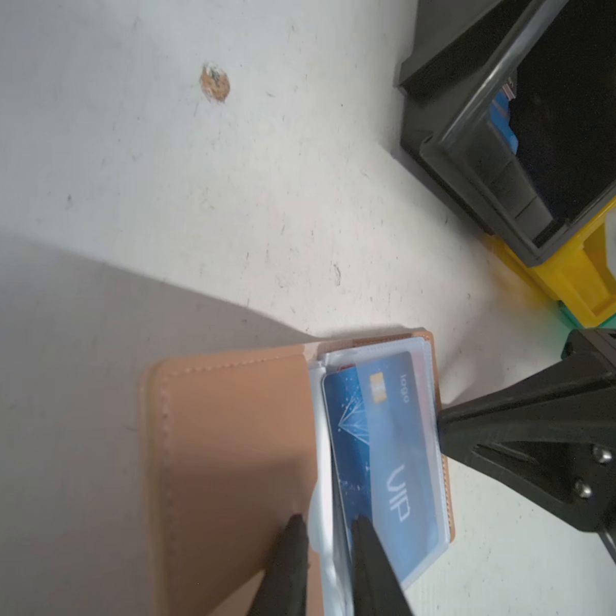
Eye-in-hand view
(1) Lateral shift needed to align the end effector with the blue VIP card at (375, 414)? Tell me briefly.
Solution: 2.7 cm to the right, approximately.
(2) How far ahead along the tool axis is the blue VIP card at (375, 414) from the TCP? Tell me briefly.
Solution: Approximately 5.3 cm.
